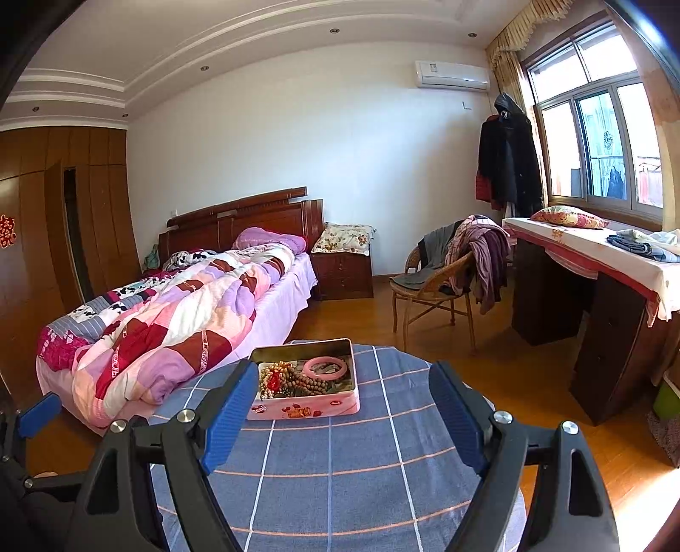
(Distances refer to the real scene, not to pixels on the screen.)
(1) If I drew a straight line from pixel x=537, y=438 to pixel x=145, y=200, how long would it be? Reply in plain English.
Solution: They're about 3.90 m apart.
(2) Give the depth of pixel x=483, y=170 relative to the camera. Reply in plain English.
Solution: Estimated at 1.84 m.
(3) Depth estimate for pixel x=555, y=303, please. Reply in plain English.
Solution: Pixel x=555, y=303 sits about 1.19 m away.
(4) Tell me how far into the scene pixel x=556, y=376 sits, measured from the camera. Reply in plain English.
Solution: That's 1.02 m.
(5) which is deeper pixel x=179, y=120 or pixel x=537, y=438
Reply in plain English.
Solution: Pixel x=179, y=120, by depth.
